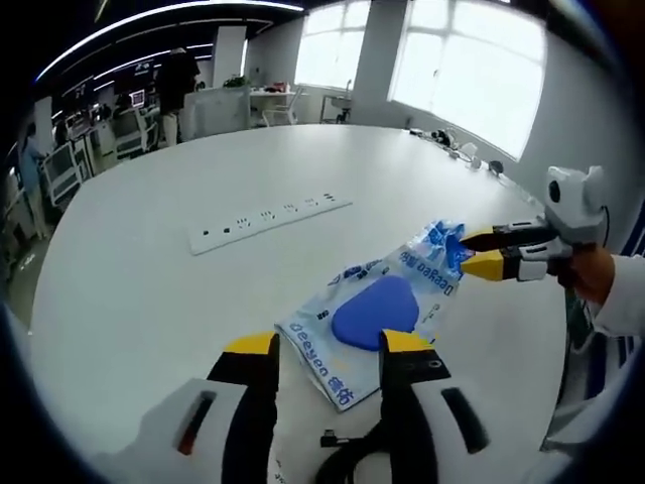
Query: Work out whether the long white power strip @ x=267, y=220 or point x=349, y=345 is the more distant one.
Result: My answer is the long white power strip @ x=267, y=220.
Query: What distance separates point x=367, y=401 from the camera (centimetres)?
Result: Its depth is about 15 centimetres.
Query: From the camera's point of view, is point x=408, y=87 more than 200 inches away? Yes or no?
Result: no
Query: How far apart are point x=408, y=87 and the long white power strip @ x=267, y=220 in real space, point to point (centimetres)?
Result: Just about 265 centimetres.
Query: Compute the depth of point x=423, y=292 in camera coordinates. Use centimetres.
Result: Roughly 24 centimetres from the viewpoint.
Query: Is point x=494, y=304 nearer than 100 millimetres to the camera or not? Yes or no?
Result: no
